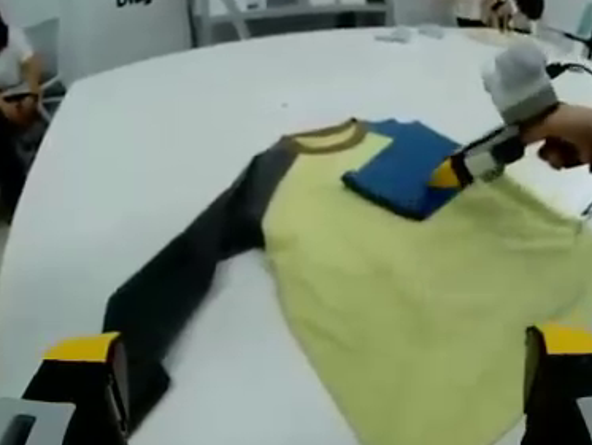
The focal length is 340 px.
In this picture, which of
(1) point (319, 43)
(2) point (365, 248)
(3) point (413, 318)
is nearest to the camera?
(3) point (413, 318)

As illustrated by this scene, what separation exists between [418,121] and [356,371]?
42.3cm

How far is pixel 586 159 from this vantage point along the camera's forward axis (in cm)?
23.3

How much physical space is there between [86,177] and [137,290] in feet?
0.84

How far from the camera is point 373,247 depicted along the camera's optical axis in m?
0.31

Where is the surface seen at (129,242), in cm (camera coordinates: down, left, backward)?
(2.5, 17.9, -33.2)

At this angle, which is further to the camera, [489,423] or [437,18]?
[437,18]

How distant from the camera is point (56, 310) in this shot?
263 millimetres

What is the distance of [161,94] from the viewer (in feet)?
2.12

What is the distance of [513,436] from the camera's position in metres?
0.17

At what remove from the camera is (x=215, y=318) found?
0.27m

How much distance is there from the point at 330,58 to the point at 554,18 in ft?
17.07

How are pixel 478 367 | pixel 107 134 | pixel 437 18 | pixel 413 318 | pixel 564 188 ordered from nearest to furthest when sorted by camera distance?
pixel 478 367, pixel 413 318, pixel 564 188, pixel 107 134, pixel 437 18

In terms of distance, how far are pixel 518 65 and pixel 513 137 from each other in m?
0.07

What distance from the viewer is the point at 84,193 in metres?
0.40

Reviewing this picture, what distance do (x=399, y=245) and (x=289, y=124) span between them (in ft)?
0.95

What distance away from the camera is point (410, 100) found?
0.58 meters

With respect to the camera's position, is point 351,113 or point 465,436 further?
point 351,113

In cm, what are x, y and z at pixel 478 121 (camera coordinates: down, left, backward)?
(-17.5, -32.7, -52.2)

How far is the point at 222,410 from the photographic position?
21.0 centimetres

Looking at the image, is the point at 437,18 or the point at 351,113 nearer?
the point at 351,113

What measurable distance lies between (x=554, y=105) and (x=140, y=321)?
1.385 feet

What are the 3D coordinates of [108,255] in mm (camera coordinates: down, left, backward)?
(40, 199, -319)
